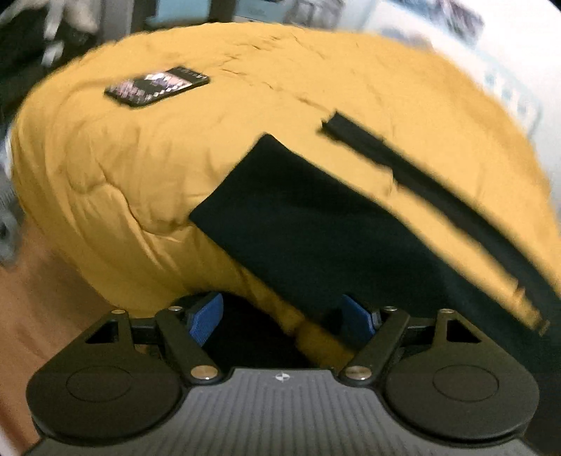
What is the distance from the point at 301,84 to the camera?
0.50 meters

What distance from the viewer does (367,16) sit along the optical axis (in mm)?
1460

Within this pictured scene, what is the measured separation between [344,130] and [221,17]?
205.8 centimetres

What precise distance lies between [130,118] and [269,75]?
0.34 meters

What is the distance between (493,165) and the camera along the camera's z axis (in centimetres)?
64.7

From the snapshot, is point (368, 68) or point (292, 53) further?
point (368, 68)

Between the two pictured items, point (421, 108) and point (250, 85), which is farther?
point (421, 108)

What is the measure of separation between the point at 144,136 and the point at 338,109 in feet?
1.23

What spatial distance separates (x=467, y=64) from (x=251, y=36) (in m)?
1.82

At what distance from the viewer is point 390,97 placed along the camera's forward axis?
63.5cm

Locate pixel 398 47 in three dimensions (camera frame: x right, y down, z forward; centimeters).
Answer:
(63.2, -103.5, 106.8)

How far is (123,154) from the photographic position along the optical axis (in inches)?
9.76

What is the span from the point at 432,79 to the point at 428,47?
42.5cm

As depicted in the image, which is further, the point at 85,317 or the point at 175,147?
the point at 85,317

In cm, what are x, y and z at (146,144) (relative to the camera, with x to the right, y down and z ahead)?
(-15.7, -10.2, 25.6)

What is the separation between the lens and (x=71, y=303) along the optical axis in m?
0.71

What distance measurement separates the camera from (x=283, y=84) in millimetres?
479

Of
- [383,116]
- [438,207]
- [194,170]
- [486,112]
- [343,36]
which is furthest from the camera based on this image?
[486,112]

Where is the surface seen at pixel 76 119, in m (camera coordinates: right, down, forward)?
(-0.279, -0.155, 0.244)

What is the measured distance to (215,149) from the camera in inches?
11.20

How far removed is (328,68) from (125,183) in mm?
617

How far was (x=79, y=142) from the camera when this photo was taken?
0.24 m

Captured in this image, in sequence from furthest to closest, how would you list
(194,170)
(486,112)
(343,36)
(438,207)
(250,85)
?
(486,112) > (343,36) > (250,85) > (438,207) > (194,170)
